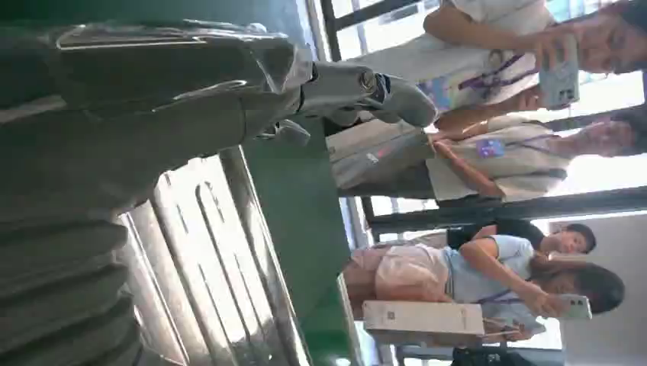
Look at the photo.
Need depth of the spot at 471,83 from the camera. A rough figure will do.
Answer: 93 cm
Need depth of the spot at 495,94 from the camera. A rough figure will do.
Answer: 93 cm
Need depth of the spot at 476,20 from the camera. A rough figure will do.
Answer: 87 cm
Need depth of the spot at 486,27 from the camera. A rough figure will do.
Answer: 86 cm
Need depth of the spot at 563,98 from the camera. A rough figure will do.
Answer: 77 cm
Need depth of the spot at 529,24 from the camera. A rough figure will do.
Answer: 87 cm
